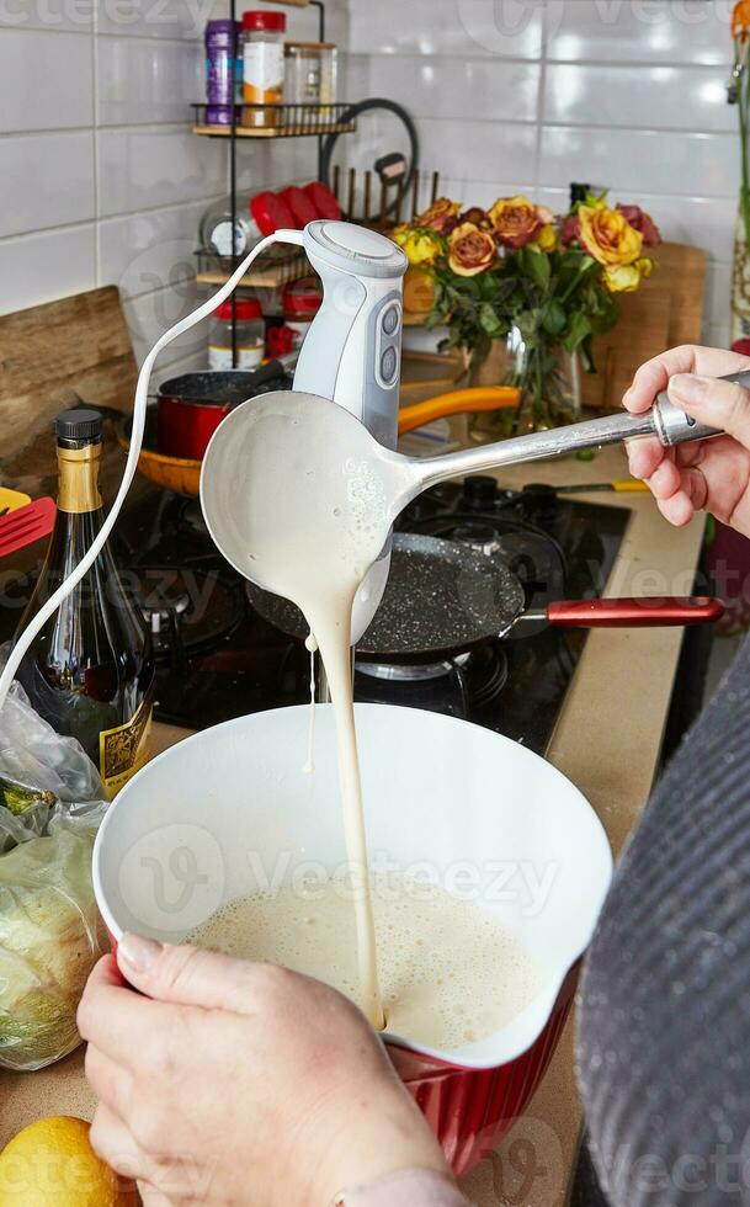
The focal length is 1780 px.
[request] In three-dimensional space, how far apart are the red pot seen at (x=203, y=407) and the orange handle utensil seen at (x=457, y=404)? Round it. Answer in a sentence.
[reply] The distance is about 0.3 m.
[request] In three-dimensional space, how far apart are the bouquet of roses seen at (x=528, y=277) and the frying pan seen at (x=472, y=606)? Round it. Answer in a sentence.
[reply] The distance is about 0.6 m.
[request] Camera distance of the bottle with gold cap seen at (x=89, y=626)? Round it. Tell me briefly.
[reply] 1.2 m or so.
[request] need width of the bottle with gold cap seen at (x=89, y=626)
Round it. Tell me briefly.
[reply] Close to 0.1 m.
